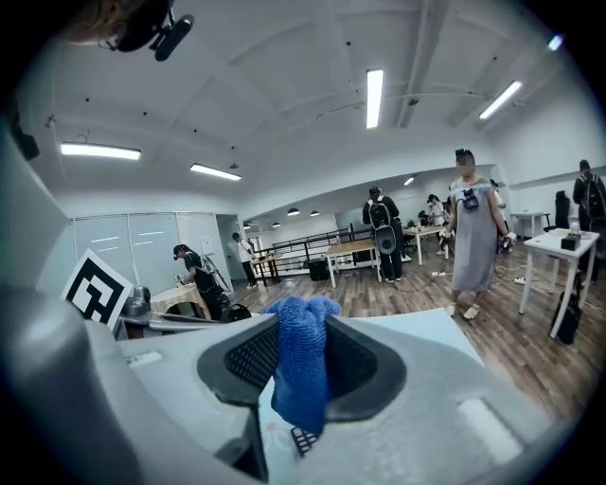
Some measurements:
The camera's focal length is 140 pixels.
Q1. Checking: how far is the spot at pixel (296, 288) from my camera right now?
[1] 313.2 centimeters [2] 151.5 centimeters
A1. 1

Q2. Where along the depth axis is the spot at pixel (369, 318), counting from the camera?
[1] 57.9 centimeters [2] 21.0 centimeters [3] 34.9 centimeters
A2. 1

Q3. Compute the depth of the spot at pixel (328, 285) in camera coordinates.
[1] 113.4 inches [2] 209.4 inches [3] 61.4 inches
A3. 1

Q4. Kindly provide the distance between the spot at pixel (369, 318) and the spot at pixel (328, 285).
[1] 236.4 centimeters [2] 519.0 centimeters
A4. 1

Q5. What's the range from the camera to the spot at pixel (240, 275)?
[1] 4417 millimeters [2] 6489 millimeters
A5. 1

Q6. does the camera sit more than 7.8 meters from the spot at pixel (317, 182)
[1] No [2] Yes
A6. 1

